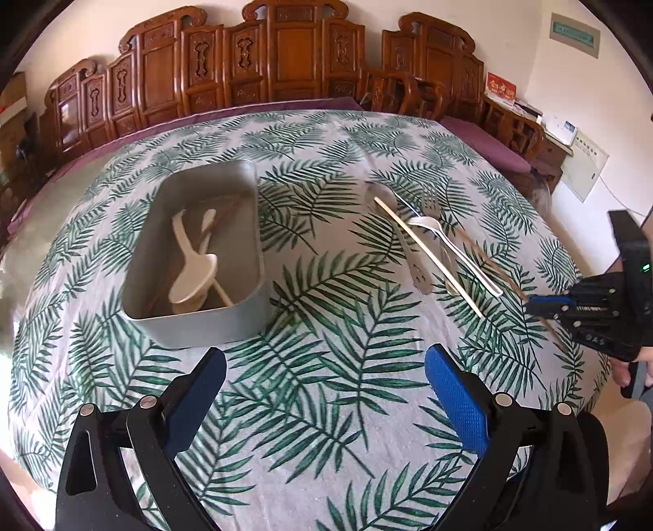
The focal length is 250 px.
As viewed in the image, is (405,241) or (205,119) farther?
(205,119)

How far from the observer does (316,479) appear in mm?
134

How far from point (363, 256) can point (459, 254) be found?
12.3 centimetres

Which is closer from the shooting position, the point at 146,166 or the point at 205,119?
the point at 146,166

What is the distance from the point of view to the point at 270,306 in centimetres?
21.6

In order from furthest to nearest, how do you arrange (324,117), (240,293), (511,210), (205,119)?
(205,119)
(324,117)
(511,210)
(240,293)

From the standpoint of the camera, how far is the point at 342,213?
29.9cm

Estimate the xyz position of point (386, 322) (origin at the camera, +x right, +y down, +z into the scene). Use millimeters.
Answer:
(53, 39, 214)

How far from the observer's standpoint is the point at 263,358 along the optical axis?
188 millimetres

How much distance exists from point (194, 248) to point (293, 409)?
0.196 meters

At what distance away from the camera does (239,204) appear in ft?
0.972

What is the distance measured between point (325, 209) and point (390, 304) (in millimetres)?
145

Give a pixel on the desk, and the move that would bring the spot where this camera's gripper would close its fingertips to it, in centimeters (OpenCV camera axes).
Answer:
[327, 429], offset (0.1, 7.5, 2.8)

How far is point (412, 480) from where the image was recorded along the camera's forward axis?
13.3cm

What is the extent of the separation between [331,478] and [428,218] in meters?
0.288

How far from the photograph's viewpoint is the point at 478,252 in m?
0.279

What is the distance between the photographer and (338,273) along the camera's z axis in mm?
244

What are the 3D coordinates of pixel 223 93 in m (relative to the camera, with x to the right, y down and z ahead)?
(-0.502, -0.903, 0.910)
